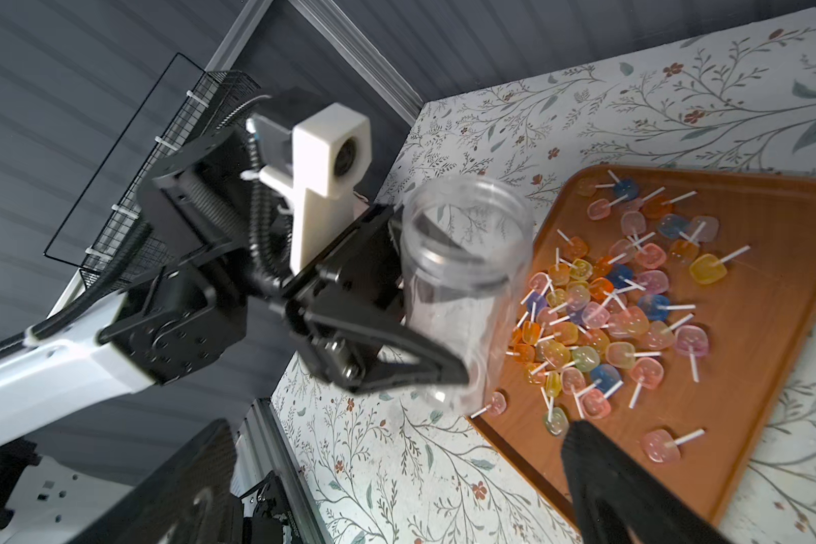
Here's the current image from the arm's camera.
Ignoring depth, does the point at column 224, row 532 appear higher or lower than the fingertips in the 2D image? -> lower
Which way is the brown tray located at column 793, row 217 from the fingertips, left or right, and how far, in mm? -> 292 millimetres right
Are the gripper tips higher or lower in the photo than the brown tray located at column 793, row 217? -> lower
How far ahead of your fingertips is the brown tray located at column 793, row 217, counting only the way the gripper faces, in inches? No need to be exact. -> 7 inches
